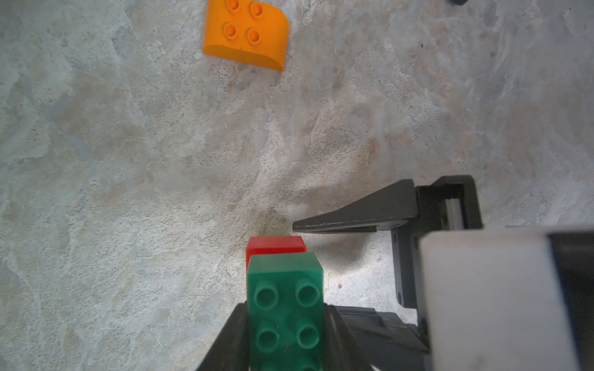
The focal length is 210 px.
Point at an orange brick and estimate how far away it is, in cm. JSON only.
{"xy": [246, 35], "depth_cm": 14.3}
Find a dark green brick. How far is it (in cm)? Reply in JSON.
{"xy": [284, 279], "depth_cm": 7.7}
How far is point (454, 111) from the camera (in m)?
0.184
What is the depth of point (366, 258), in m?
0.191
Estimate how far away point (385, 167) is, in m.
0.182
